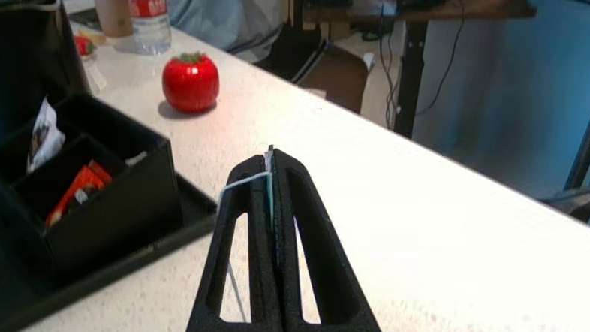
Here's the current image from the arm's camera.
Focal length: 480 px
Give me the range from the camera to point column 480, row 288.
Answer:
about 380 mm
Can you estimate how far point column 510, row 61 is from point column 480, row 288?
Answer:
about 1379 mm
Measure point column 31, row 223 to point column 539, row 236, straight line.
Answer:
about 406 mm
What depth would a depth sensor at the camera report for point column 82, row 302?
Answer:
about 363 mm
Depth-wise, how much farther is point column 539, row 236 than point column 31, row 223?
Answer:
about 85 mm
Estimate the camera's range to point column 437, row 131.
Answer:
about 1897 mm
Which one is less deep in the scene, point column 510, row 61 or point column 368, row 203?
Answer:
point column 368, row 203
